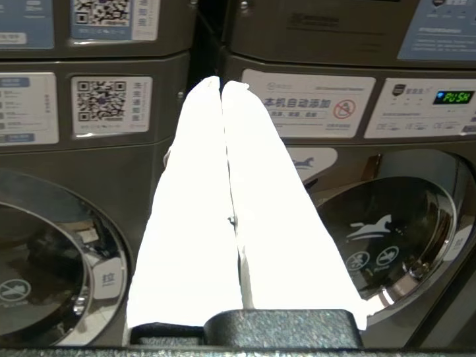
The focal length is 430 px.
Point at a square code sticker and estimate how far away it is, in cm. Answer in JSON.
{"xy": [111, 98], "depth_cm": 56.6}
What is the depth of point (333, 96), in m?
0.61
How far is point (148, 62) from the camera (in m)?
0.55
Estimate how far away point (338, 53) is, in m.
0.57
